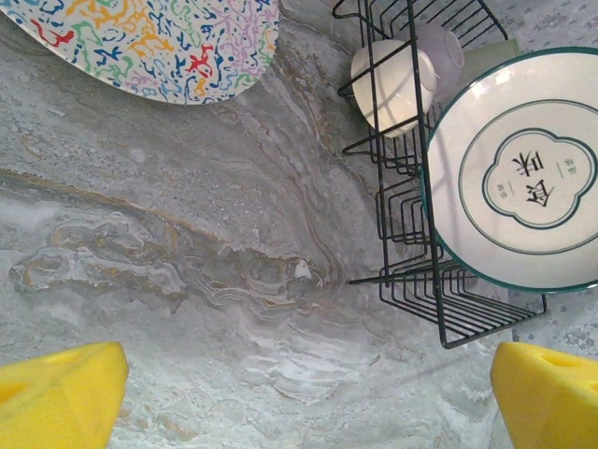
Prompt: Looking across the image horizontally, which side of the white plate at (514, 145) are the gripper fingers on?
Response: Left

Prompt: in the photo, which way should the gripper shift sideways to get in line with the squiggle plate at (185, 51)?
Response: Left

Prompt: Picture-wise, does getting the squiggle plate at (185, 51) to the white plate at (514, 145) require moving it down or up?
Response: Down

